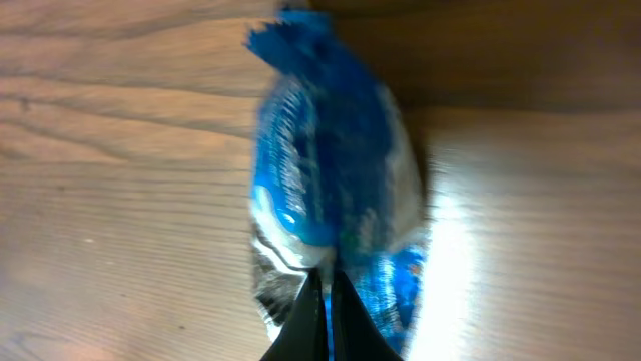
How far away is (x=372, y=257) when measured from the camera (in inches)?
4.05

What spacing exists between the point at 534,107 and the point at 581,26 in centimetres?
2.0

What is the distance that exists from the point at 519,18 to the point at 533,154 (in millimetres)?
37

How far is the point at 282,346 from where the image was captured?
0.06 metres

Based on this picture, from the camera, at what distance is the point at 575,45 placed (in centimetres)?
7.7

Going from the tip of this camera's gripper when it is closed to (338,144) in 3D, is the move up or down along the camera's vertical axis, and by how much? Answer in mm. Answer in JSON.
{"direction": "up", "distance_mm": 45}

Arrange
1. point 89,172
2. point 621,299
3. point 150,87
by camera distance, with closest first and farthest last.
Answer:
1. point 621,299
2. point 150,87
3. point 89,172

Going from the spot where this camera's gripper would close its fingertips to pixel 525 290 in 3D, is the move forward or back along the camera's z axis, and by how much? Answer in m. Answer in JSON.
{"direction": "forward", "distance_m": 0.018}

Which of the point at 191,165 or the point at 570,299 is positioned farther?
the point at 191,165

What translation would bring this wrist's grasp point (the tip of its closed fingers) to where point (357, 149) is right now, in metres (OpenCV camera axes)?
(0.012, -0.043, 0.001)

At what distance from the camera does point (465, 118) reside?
0.306ft

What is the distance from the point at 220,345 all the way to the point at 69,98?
0.523 feet

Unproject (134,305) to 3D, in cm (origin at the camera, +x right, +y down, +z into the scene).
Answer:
(-12.3, 8.5, 21.7)

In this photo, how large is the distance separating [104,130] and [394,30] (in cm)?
13.3

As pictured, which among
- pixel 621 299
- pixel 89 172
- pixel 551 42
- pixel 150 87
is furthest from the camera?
pixel 89 172

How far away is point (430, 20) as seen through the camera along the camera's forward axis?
0.09m

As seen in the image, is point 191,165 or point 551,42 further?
point 191,165

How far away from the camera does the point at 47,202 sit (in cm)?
19.2

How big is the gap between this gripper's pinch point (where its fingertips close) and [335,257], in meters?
0.01

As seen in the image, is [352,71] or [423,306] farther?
[423,306]

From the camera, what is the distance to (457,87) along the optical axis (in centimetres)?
9.0

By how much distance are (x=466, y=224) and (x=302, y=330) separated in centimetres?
7.1

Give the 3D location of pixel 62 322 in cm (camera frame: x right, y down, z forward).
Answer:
(-21.9, 12.3, 27.7)

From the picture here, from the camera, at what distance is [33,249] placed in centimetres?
22.8

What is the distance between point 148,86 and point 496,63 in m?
0.12

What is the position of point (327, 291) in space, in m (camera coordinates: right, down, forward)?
(0.002, 0.028, 0.082)

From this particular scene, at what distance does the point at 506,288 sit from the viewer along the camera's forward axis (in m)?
0.12
